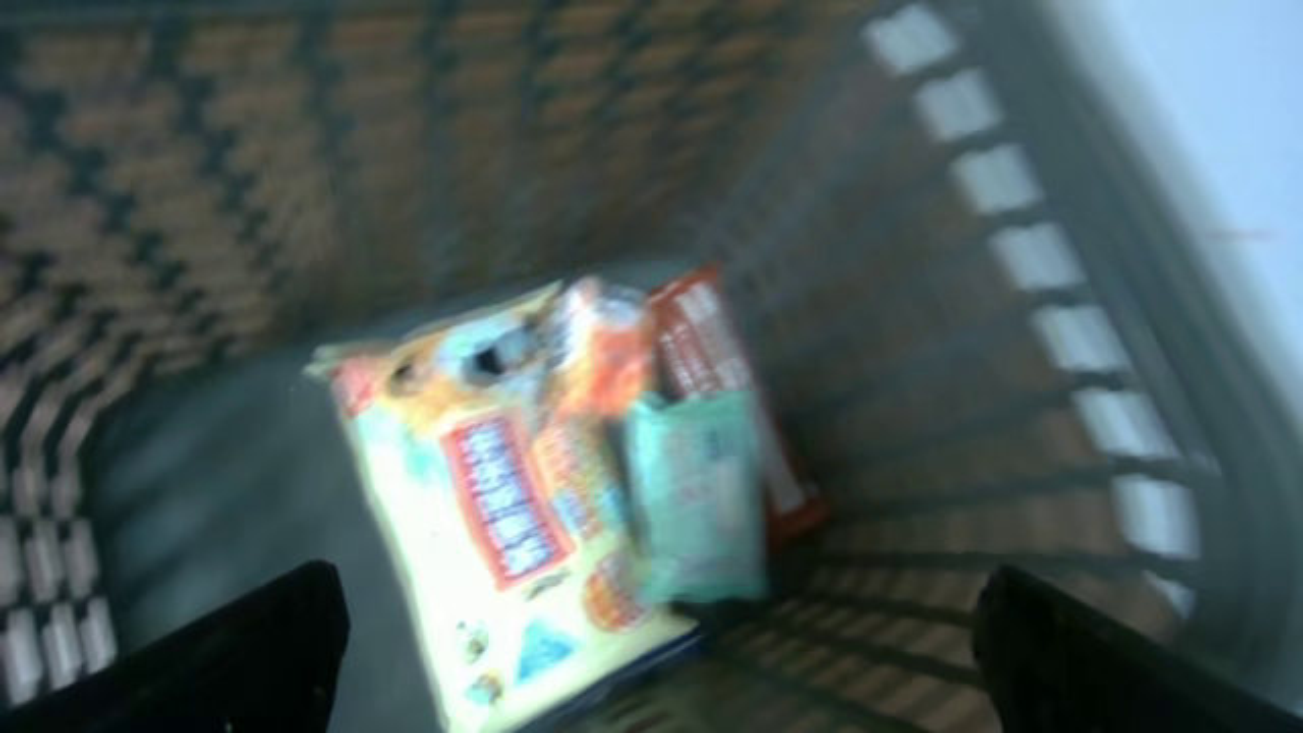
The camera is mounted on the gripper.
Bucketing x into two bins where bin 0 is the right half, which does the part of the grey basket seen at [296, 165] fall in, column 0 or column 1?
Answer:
column 1
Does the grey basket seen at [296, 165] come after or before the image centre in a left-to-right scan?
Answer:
before
